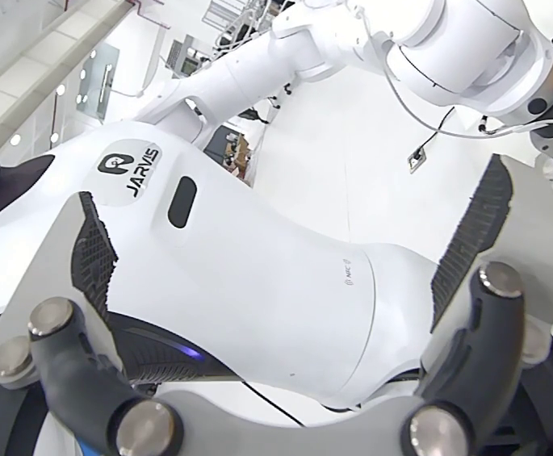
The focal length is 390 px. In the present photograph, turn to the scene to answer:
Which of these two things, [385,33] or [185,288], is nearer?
[385,33]

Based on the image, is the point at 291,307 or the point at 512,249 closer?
the point at 512,249

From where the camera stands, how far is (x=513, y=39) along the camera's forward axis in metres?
0.277

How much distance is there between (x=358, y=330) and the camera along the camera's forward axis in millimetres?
478

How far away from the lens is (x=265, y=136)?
4.915m

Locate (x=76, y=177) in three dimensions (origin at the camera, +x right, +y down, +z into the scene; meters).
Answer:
(-0.201, -0.050, 0.389)

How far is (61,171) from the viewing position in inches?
15.80

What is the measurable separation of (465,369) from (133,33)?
221.01 inches

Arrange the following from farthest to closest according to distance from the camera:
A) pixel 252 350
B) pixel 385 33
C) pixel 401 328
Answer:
pixel 401 328, pixel 252 350, pixel 385 33

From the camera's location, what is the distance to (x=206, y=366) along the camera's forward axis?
42.3cm

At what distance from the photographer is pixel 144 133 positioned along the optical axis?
17.28 inches

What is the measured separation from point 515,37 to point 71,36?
506.0 cm

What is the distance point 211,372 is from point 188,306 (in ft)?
0.282

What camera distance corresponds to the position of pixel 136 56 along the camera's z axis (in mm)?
4898

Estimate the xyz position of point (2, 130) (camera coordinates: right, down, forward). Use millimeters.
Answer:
(-2766, -967, 3858)

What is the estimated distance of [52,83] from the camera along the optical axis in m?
4.107

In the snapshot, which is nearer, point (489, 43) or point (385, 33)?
point (489, 43)

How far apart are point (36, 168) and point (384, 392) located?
1.599ft

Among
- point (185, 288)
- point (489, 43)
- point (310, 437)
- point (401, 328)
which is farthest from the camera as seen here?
point (401, 328)

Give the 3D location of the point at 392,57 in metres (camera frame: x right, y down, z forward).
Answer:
(0.099, -0.148, 0.319)

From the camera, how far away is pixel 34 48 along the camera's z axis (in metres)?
4.081

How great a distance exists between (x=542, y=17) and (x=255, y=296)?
0.623 metres

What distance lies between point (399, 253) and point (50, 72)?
4.660 m
